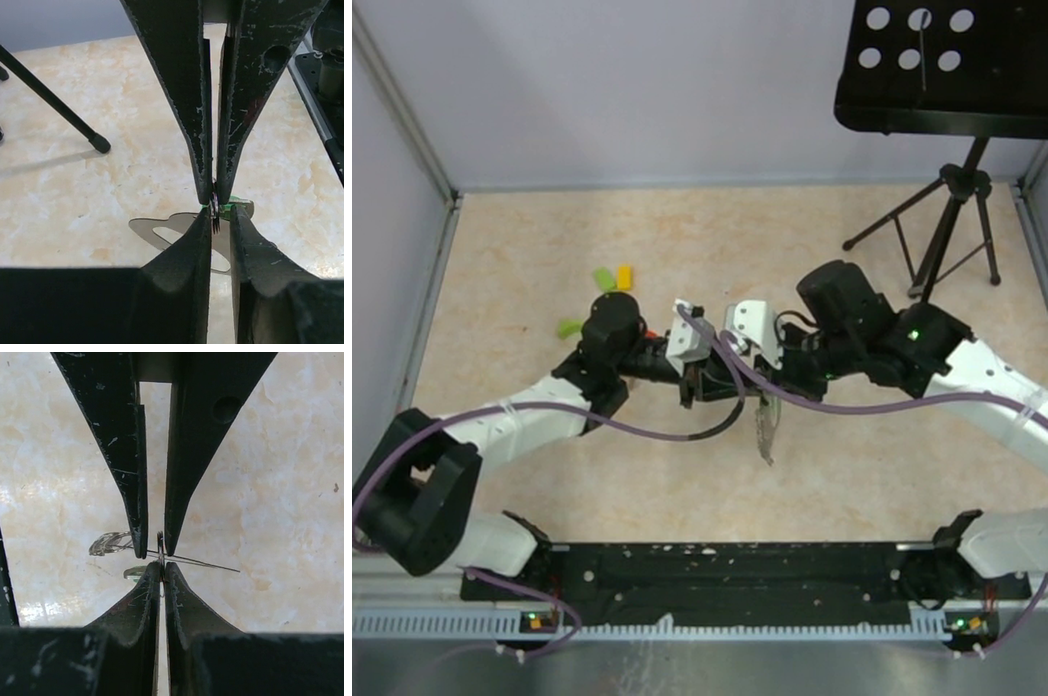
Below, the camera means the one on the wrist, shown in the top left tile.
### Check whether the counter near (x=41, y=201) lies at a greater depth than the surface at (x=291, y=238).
yes

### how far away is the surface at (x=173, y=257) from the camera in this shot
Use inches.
about 3.6 inches

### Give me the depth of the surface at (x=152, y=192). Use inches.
about 16.1 inches

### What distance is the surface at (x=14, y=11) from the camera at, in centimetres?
about 65.7 centimetres

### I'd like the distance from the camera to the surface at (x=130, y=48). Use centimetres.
about 61.1 centimetres

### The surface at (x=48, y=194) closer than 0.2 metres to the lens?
no

